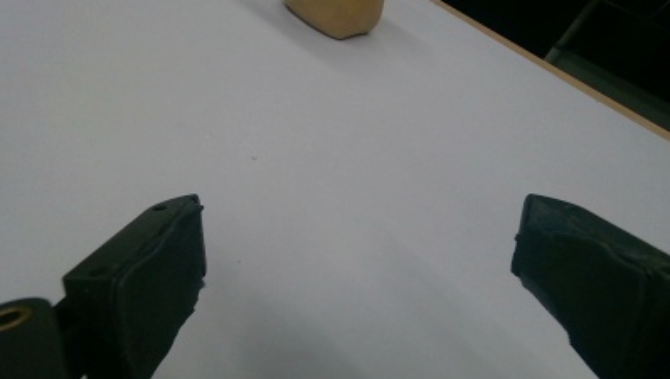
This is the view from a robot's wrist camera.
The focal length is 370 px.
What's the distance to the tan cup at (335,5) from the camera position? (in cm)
27.2 cm
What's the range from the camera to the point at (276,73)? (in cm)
23.5 cm
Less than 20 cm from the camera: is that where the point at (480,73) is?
nope
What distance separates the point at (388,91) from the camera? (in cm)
25.9 cm
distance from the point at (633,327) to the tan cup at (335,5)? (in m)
0.269 m
